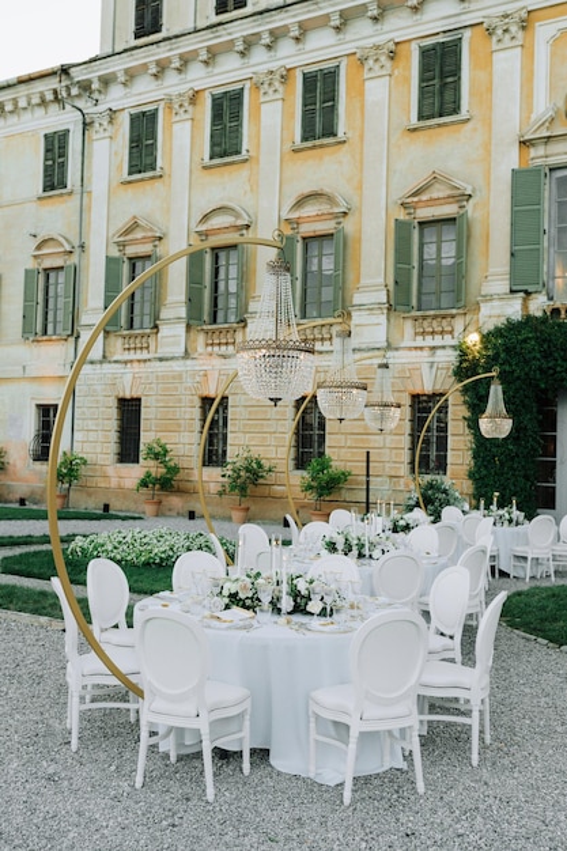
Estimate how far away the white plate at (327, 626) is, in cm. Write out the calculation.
Endpoints: (305, 626), (356, 628)
Real span ≈ 30.9 cm
Span in the image = sqrt((356 - 305)^2 + (628 - 626)^2) = 51 px
Focal length ≈ 850 px
Depth = focal length * real span / span in the image = 850 * 30.9 / 51 = 515.0 cm
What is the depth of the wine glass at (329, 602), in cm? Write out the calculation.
Endpoints: (328, 585), (328, 618)
Real span ≈ 21.1 cm
Span in the image = 618 - 585 = 33 px
Depth = focal length * real span / span in the image = 850 * 21.1 / 33 = 543.5 cm
